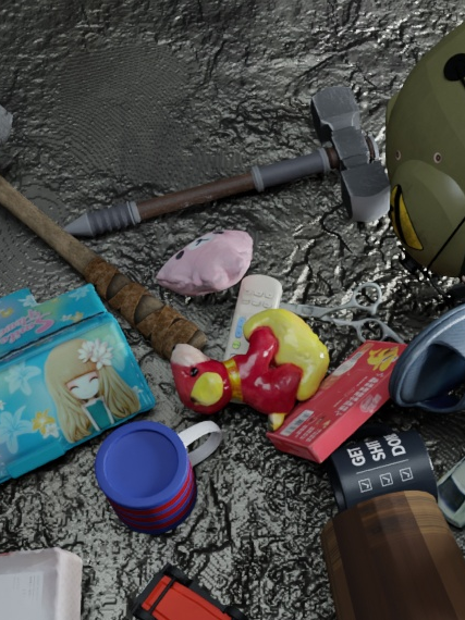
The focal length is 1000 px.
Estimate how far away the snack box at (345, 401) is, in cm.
87.1
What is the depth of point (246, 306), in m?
0.910
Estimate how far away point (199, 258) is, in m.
0.898
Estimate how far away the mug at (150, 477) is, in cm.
84.2
